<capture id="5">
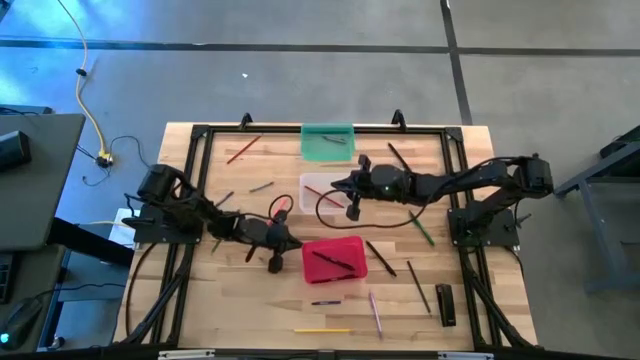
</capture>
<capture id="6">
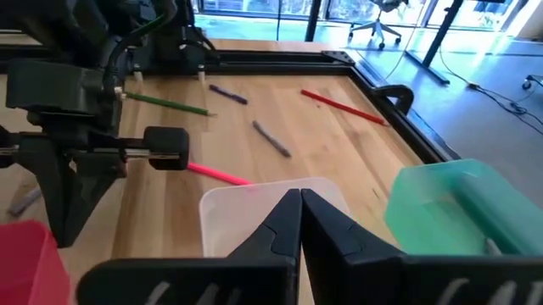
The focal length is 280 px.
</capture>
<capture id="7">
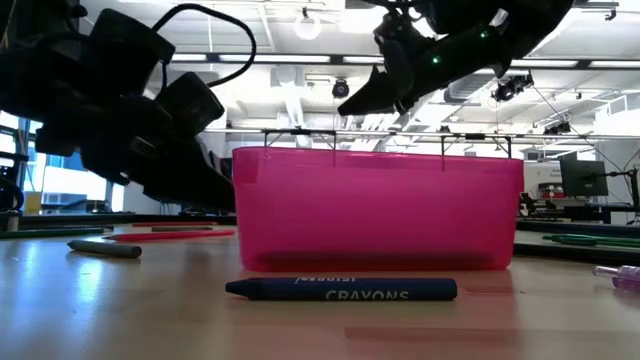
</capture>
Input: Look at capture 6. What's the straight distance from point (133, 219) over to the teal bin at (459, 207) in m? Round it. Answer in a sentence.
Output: Going straight from point (133, 219) to the teal bin at (459, 207) covers 0.4 m.
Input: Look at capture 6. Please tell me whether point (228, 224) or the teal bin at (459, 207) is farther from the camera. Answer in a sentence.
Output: In terms of distance to the camera, between point (228, 224) and the teal bin at (459, 207) the larger belongs to the teal bin at (459, 207).
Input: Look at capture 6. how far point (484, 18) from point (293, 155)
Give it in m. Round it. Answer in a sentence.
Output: The vector from point (484, 18) to point (293, 155) has a length of 5.0 m.
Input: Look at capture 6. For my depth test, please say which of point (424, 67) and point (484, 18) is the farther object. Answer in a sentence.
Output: Of point (424, 67) and point (484, 18), the one with the larger depth is point (484, 18).
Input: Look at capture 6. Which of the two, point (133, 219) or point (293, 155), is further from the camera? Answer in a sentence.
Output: Looking at point (133, 219) and point (293, 155), the one further back is point (293, 155).
